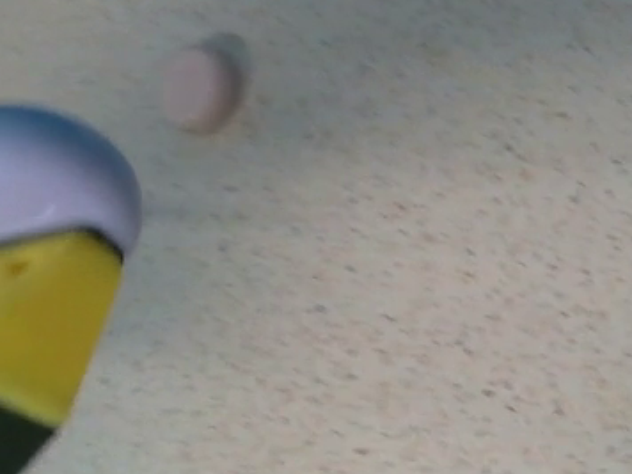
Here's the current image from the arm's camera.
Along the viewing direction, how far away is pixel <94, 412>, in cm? 43.0 cm.
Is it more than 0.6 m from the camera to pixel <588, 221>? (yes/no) no
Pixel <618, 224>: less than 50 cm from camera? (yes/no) yes
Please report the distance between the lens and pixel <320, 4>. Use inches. Somewhere near 15.3 in.
